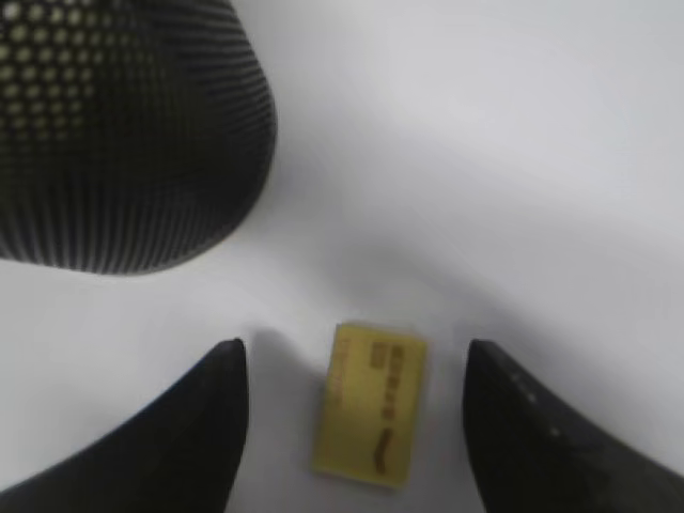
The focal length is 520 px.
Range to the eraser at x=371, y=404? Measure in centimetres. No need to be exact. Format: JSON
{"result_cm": 12}
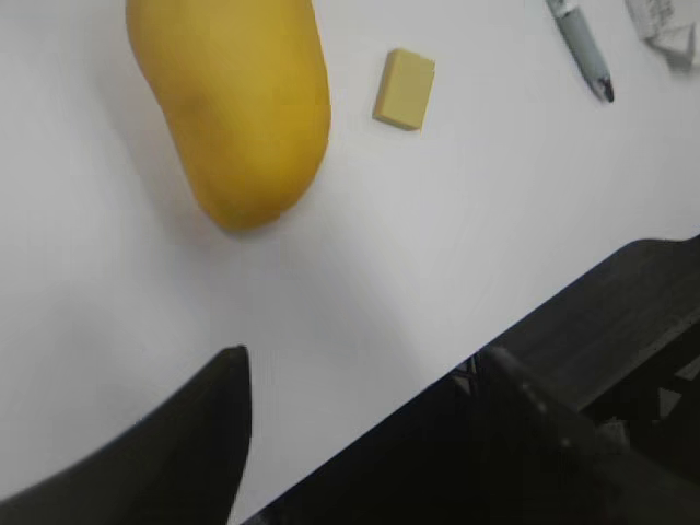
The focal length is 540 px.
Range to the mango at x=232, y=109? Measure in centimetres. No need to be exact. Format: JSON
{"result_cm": 17}
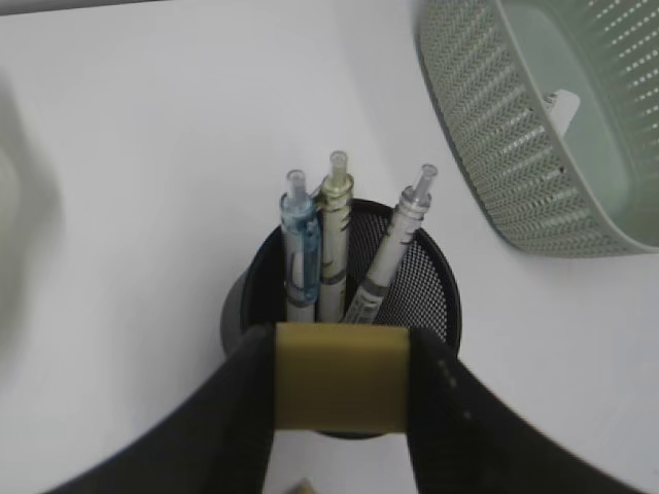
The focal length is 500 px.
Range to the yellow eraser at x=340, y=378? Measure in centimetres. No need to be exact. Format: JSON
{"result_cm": 11}
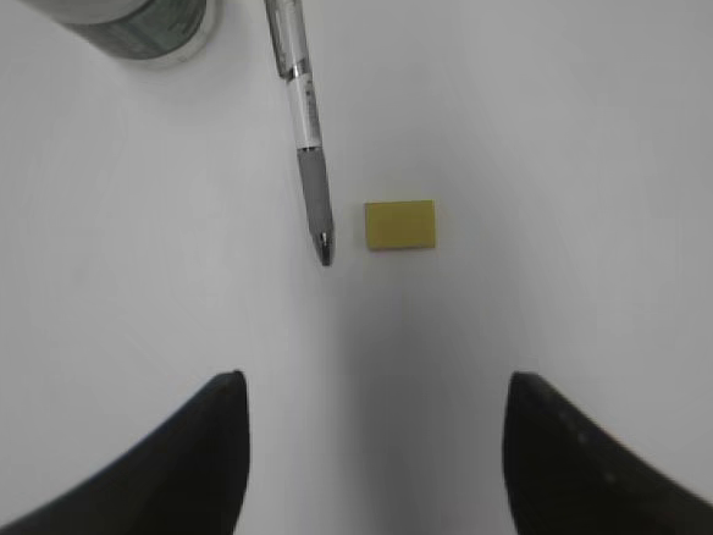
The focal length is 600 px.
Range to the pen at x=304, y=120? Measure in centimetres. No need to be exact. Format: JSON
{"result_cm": 27}
